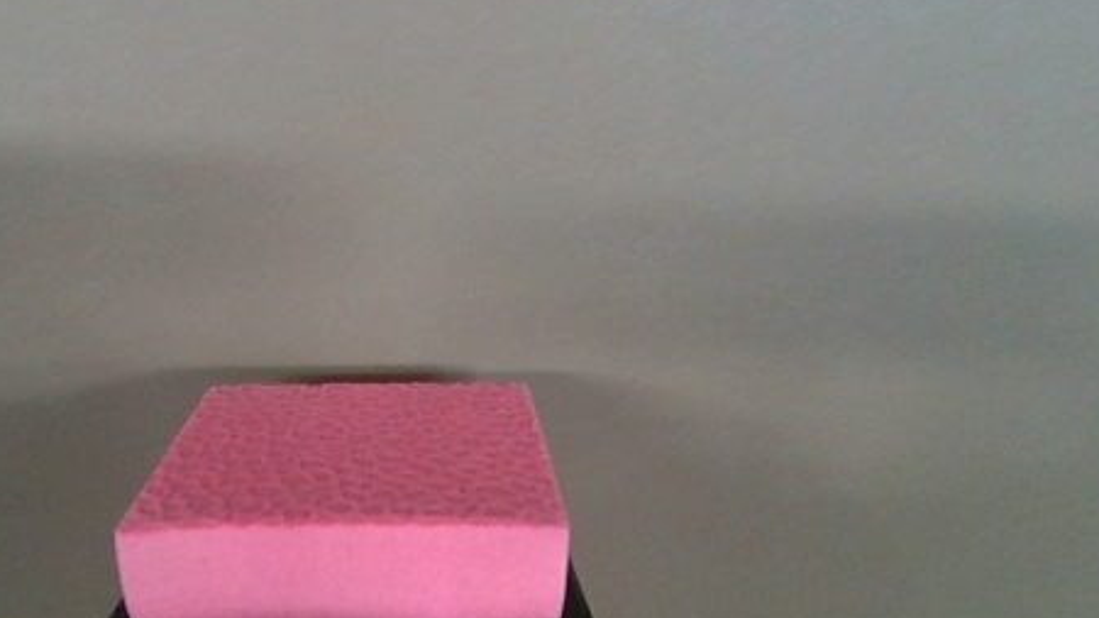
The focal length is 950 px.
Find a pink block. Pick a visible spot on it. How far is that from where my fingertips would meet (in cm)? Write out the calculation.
Where the fingertips would meet: pixel (361, 587), depth ≈ 16.4 cm
Pink block: pixel (345, 555), depth ≈ 12.4 cm
Ahead = object depth − fingertip depth = 12.4 − 16.4 = -4.0 cm
Right of the fingertips ≈ 0.1 cm
Down from the fingertips ≈ -1.9 cm
Total distance = √(ahead² + right² + down²) = √((-4.0)² + 0.1² + (-1.9)²) = 4.4 cm
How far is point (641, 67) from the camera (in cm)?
19.2
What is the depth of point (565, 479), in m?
0.212
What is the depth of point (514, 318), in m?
0.203
